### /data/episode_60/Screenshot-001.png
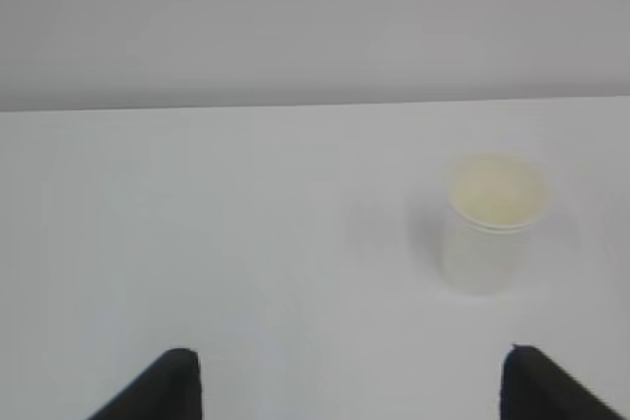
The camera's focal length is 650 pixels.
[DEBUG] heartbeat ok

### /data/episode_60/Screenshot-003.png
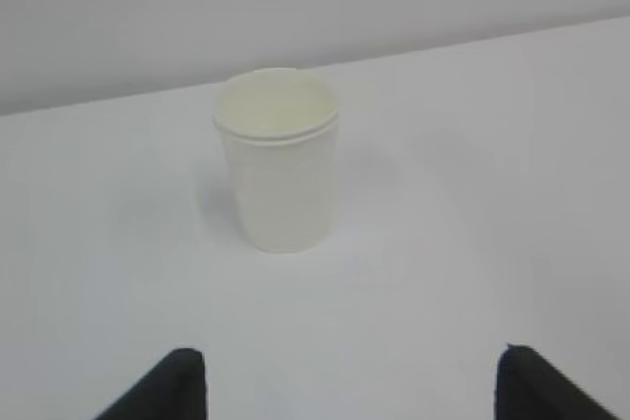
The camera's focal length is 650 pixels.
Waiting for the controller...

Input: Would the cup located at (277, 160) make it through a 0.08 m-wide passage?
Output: Yes.
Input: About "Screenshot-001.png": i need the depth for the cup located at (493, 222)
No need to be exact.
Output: Seen from the camera, the cup located at (493, 222) lies at a depth of 0.44 m.
